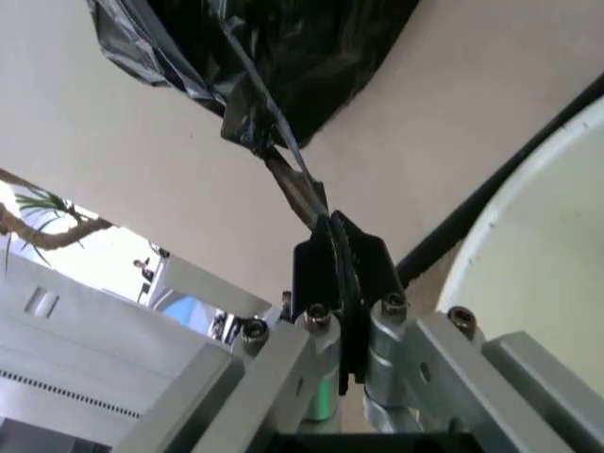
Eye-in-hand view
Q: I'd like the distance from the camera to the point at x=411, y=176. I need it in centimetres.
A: 49.4 centimetres
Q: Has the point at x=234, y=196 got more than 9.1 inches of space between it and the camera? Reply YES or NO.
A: YES
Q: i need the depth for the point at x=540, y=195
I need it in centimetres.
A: 18.9 centimetres
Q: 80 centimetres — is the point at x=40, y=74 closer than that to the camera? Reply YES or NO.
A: YES
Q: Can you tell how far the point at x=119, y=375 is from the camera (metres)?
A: 1.107 metres
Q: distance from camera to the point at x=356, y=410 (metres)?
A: 0.669 metres
